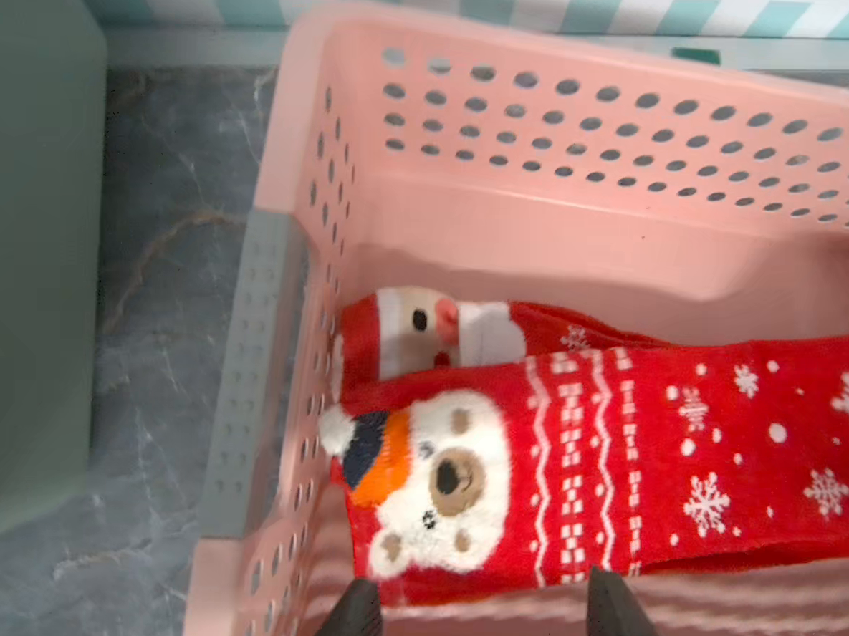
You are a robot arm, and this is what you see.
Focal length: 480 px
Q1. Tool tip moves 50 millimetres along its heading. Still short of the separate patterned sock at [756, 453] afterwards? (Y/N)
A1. Y

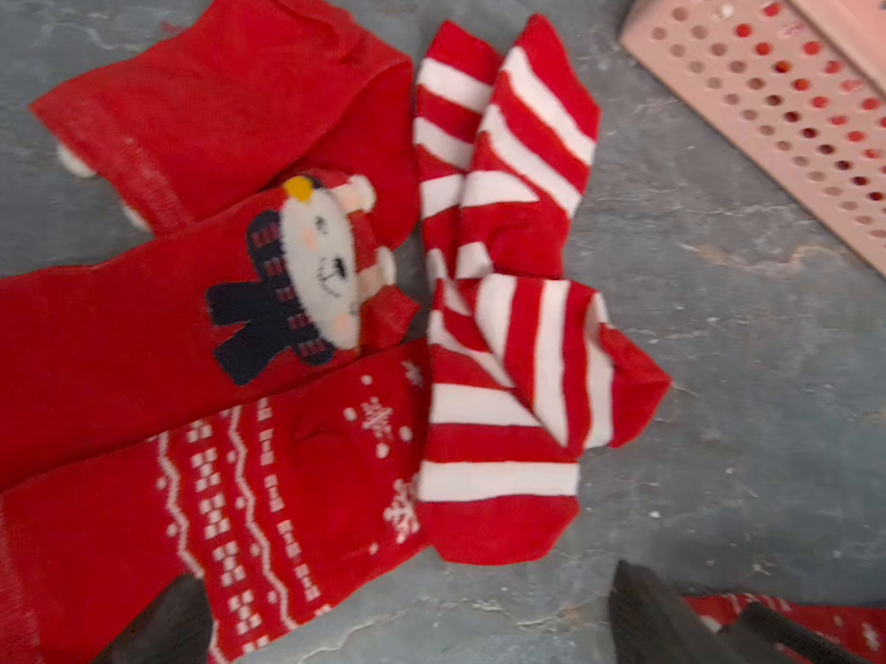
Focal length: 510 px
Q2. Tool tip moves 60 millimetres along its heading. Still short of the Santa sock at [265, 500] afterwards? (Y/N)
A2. Y

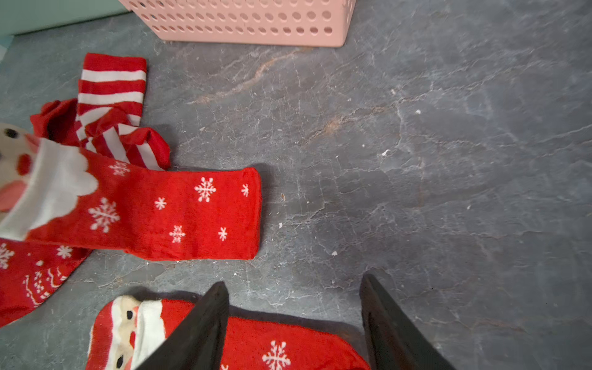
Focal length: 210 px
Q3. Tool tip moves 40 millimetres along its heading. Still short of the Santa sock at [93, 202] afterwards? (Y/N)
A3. Y

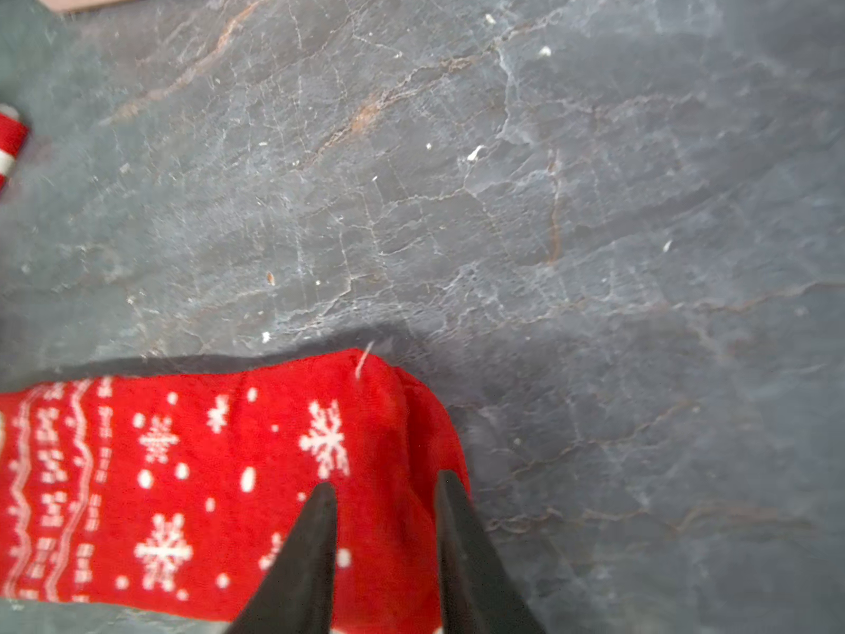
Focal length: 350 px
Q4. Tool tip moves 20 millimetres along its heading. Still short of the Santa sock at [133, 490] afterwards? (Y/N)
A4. Y

